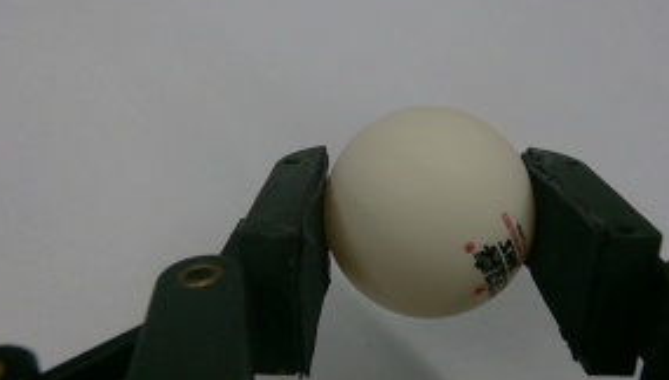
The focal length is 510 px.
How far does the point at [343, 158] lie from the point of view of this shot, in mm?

approximately 91 mm

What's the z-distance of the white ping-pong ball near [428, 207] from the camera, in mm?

approximately 78 mm

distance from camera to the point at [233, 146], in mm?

approximately 171 mm

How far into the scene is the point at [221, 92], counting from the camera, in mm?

approximately 181 mm

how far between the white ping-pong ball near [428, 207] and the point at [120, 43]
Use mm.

approximately 154 mm

